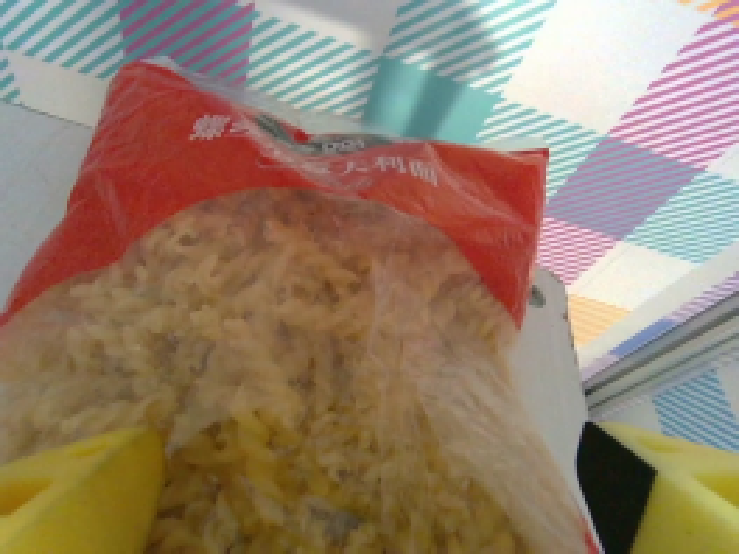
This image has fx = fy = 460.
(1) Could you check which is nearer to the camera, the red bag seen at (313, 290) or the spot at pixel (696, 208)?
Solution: That would be the red bag seen at (313, 290).
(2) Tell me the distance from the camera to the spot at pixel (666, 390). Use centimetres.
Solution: Approximately 54.2 centimeters.
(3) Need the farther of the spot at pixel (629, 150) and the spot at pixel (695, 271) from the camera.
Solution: I'd go with the spot at pixel (695, 271).
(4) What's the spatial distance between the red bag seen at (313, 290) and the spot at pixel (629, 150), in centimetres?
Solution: About 32.7 centimeters apart.
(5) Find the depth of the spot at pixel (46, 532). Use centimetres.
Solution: Its depth is about 6.1 centimeters.
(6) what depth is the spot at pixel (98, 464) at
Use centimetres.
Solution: About 7.4 centimeters from the camera.
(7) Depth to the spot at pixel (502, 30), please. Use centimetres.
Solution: 28.2 centimeters from the camera.
